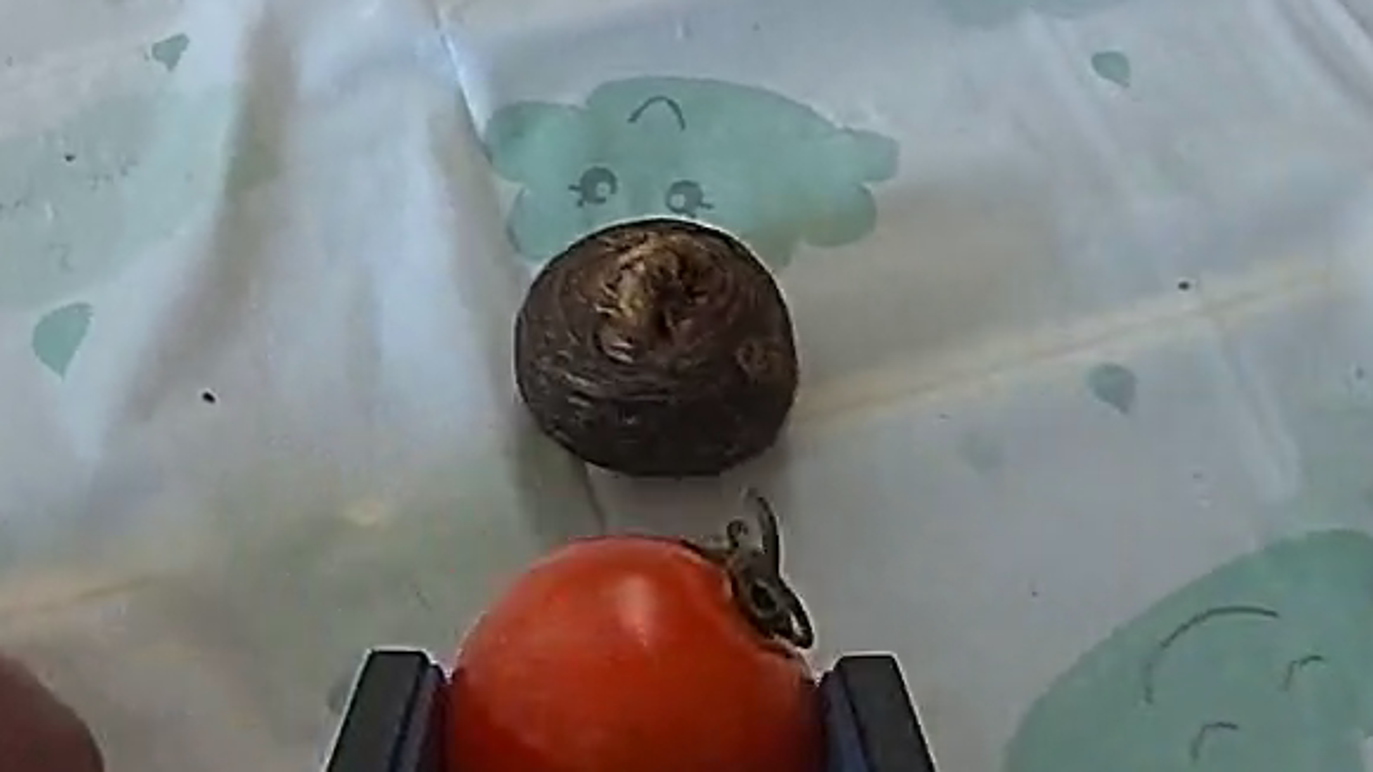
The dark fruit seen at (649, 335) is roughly 3.8 cm across.
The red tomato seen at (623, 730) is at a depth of 10.6 cm.
